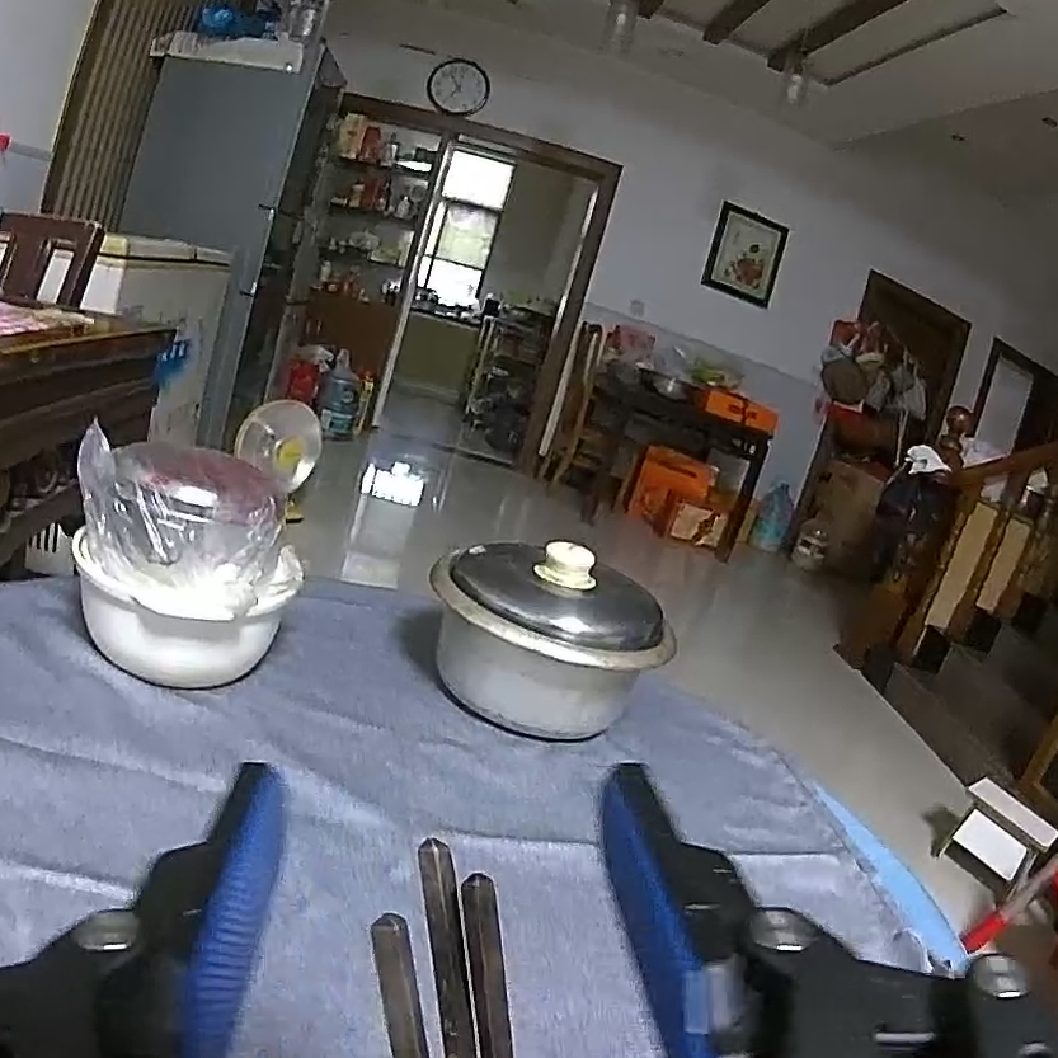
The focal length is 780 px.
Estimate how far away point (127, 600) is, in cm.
51.0
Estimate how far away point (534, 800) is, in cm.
55.2
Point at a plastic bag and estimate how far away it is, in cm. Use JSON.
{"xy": [186, 527], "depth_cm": 51.6}
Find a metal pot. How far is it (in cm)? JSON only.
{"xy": [546, 635], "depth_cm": 59.5}
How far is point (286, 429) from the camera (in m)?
2.70
